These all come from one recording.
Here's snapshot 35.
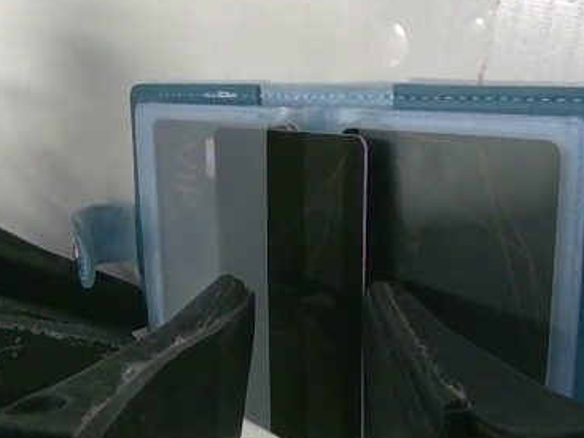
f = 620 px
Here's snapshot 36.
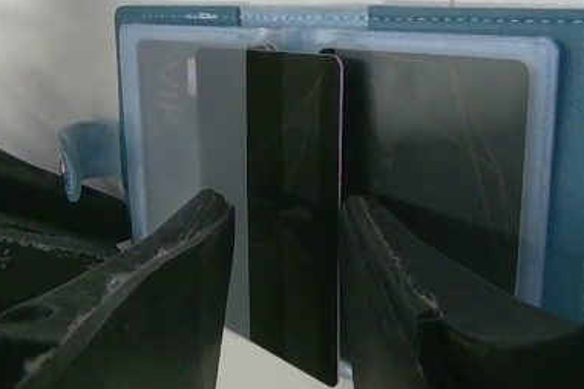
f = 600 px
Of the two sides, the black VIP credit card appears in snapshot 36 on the right.
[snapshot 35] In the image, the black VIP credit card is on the right.
